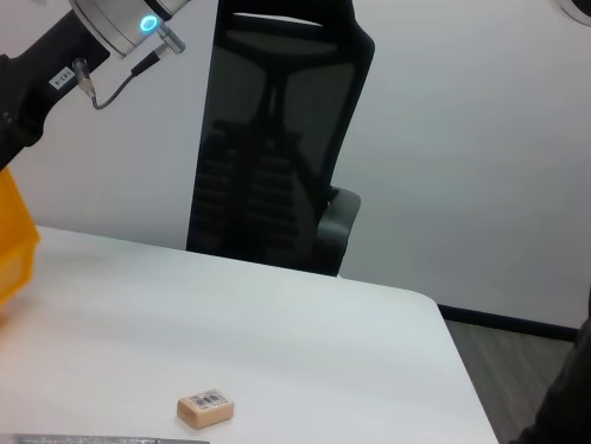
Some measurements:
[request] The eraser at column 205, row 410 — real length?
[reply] 3.5 centimetres, roughly.
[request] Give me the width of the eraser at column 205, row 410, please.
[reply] 2.2 centimetres
